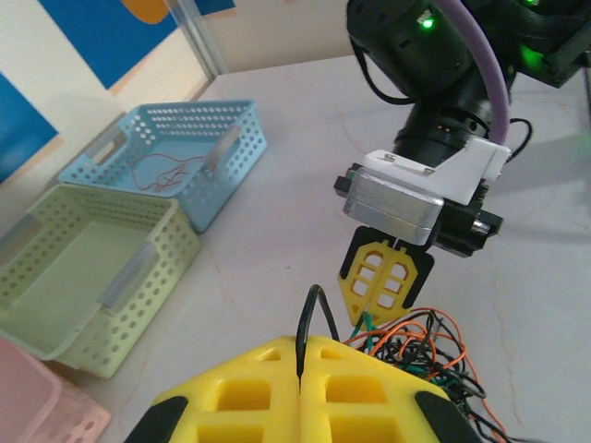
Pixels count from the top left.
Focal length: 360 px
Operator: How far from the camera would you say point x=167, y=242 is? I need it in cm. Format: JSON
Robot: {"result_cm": 42.9}
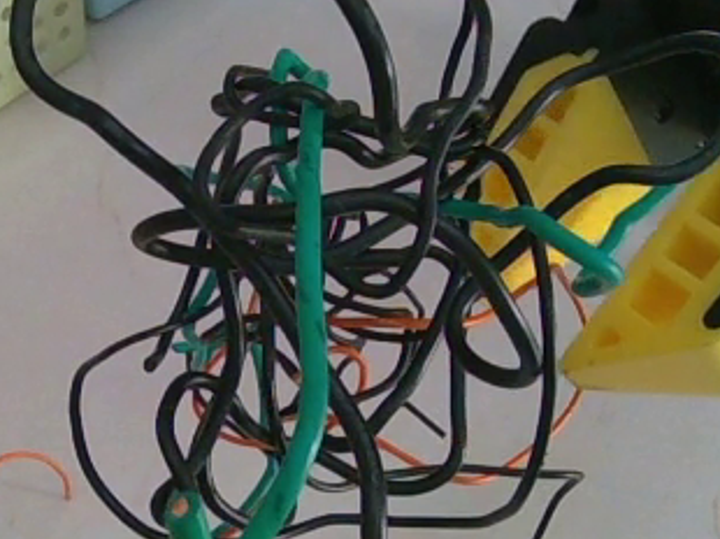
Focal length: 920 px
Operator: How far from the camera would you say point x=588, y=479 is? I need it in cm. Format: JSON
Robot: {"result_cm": 35.9}
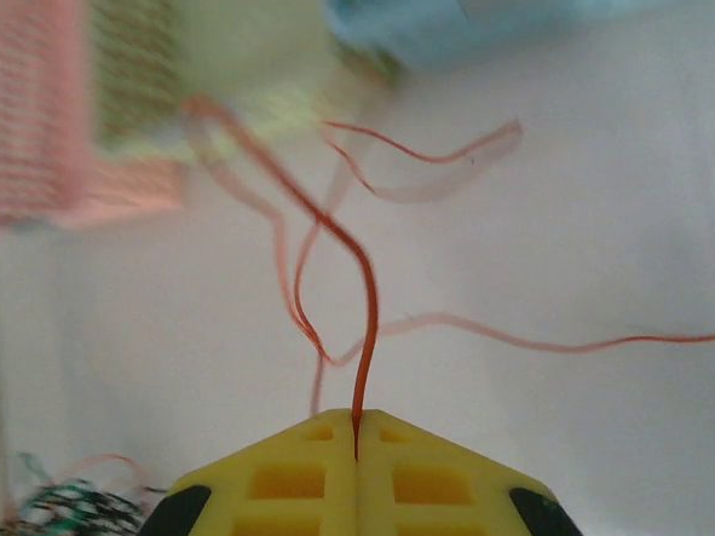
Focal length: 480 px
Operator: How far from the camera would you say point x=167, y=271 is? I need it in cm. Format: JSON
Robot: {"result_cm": 42.4}
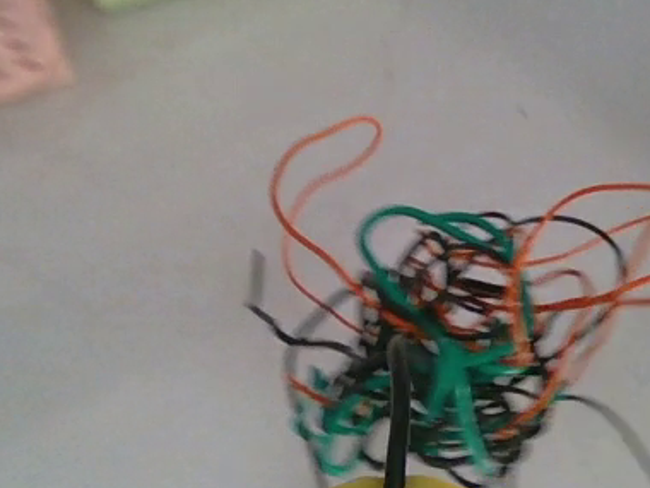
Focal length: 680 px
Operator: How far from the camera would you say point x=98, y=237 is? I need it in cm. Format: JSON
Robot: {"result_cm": 32.6}
